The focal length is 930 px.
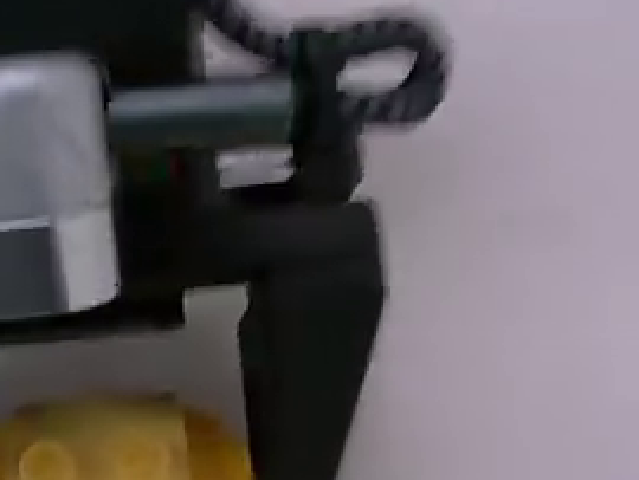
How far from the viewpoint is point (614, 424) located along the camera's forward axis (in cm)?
22.0

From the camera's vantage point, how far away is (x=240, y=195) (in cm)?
15.2

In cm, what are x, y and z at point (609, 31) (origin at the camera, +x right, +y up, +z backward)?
(9.6, 6.9, -33.0)

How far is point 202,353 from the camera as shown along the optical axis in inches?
8.73

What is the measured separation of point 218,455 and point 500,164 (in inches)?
5.89

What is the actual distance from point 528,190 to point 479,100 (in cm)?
4.0

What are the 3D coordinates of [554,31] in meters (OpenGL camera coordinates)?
(0.078, 0.069, -0.328)

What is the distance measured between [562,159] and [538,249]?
0.127 ft

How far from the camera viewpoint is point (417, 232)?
10.10 inches

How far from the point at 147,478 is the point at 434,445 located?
0.261 ft

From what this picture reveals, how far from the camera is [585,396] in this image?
22.4 cm

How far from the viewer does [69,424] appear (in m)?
0.159

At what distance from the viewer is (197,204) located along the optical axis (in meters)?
0.143

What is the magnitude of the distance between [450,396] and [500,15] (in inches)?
6.37

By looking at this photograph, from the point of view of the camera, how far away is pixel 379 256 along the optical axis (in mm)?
147

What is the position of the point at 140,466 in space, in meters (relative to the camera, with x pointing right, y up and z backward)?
(-0.030, -0.039, -0.154)

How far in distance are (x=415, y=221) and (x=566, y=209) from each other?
0.043 metres

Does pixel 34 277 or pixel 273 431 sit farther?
pixel 273 431

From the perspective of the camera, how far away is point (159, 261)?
0.140 meters

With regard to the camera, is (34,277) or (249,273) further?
(249,273)
